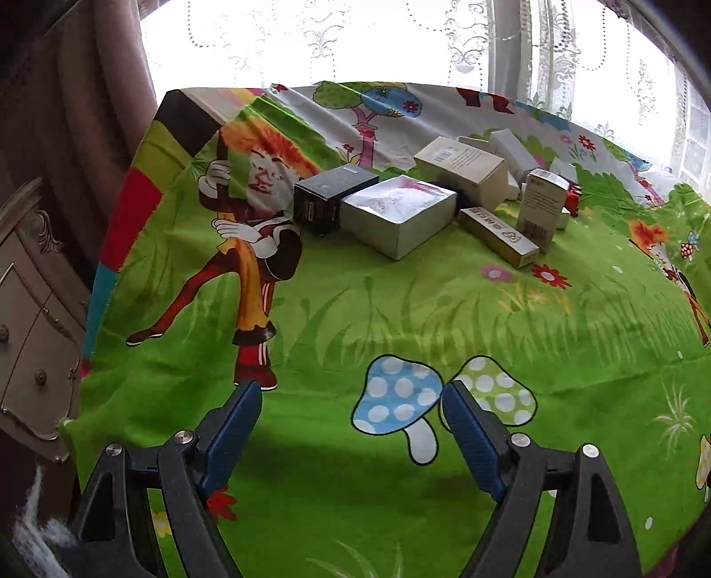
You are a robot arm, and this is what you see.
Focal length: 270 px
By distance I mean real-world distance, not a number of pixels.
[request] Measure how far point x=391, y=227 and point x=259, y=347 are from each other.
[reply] Around 12.6cm
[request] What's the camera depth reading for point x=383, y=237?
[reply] Around 20.8cm
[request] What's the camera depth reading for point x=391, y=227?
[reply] Around 19.6cm
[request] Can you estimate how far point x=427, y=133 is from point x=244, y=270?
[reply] Around 33.7cm
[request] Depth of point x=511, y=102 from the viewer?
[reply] Around 32.3cm
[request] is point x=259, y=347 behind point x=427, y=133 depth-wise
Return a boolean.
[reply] False
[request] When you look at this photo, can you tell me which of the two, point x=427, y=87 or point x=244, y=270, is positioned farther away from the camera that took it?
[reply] Point x=427, y=87
